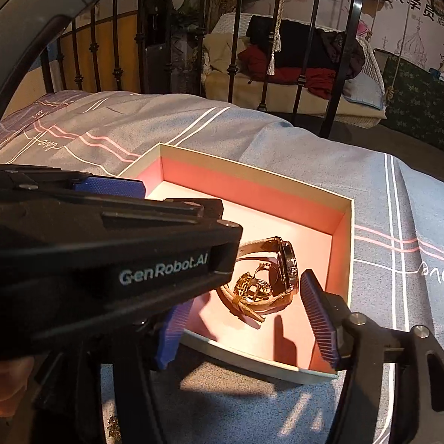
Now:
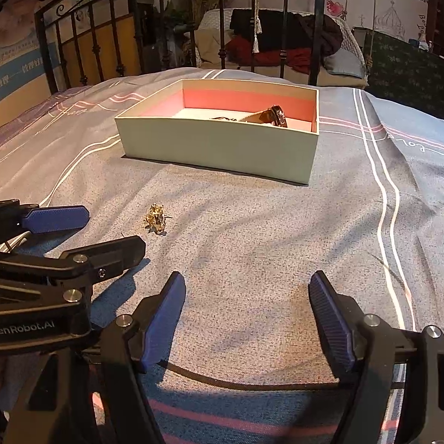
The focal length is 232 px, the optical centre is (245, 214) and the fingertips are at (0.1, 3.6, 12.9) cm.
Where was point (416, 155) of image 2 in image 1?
out of view
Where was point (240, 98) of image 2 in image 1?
[240, 187]
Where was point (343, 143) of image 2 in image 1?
[368, 289]
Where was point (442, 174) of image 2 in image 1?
out of view
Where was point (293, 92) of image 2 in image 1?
[317, 195]
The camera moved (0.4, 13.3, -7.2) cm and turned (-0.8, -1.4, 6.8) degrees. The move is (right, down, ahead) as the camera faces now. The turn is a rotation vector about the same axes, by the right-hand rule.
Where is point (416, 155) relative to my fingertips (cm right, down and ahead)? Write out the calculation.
Match in image 1: out of view, so can't triangulate
Depth ~ 21.4 cm
Right of the camera ~ 20.4 cm
Down from the camera ~ -7.1 cm
From the fingertips = (right, down, depth) - fingertips = (20.4, -7.1, 21.4) - (0.1, 3.6, 12.9) = (20.3, -10.7, 8.5) cm
Between the fingers? no
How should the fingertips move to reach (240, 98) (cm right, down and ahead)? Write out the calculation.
Match in image 1: (240, 187)
Lens distortion: too large to triangulate
Depth ~ 29.4 cm
Right of the camera ~ -0.7 cm
Down from the camera ~ -16.1 cm
From the fingertips = (right, down, depth) - fingertips = (-0.7, -16.1, 29.4) - (0.1, 3.6, 12.9) = (-0.8, -19.7, 16.5) cm
Between the fingers? no
